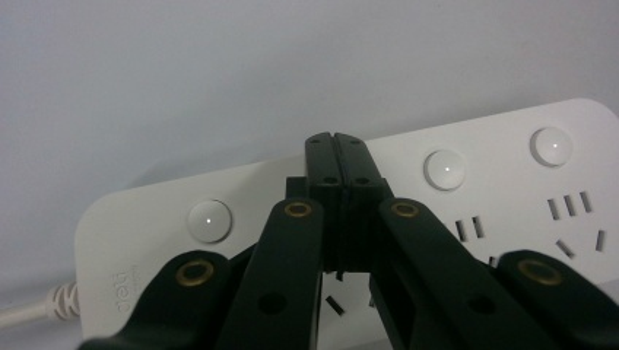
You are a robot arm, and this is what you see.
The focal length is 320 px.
Give me the range from the camera to the spot at (193, 238). In millimeters, please.
106
How far away from the viewer does the spot at (373, 320) sit (millimeters)?
104
What's the range from the camera to the spot at (473, 201) (millimeters)?
112
Is the spot at (485, 175) located more distant from the camera compared to the spot at (91, 18)? Yes or no?
No
dist the spot at (29, 111) to the spot at (473, 201) (millimeters)?
192
Camera-to-spot at (403, 72) range (millimeters)?
152
Tell me the distance from the viewpoint to the spot at (29, 111). In millimeters, please.
142
